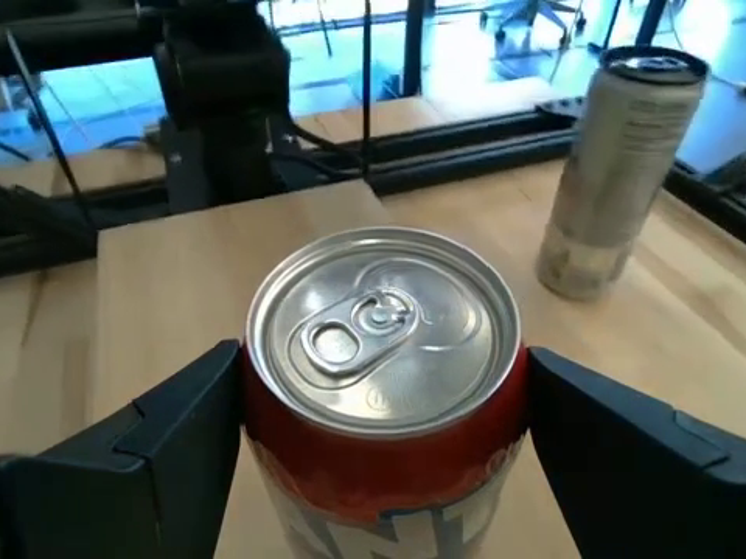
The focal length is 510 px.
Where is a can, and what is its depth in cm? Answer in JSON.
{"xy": [386, 350], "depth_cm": 9.7}
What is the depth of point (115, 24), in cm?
68.2
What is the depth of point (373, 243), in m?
0.12
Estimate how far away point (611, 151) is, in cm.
28.5
